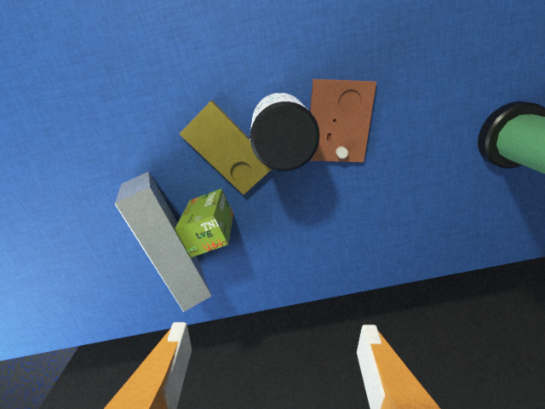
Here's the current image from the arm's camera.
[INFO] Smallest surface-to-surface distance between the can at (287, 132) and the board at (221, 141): 0.009 m
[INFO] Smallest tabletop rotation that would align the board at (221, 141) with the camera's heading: 39°
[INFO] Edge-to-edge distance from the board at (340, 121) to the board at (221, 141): 0.046 m
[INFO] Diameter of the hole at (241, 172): 0.031 m
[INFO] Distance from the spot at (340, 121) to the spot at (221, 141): 0.162 m
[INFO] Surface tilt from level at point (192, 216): 90°
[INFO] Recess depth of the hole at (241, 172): 0.006 m
